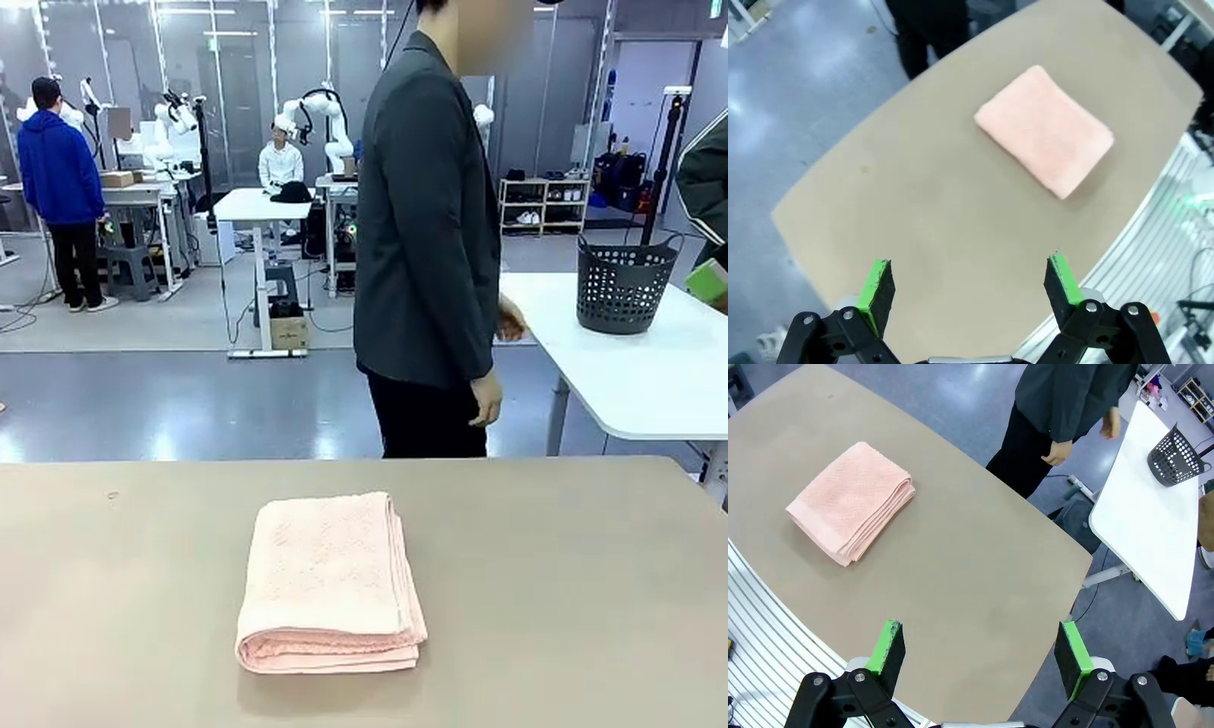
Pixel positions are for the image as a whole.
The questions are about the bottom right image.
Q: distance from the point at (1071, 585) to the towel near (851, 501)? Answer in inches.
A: 23.0in.
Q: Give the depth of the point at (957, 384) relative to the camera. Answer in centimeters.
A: 204.3cm.
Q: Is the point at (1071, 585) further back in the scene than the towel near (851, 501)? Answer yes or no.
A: Yes.
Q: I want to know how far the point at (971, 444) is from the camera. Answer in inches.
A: 73.2in.
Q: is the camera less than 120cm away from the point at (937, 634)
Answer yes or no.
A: Yes.
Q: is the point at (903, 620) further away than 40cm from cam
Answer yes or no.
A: Yes.
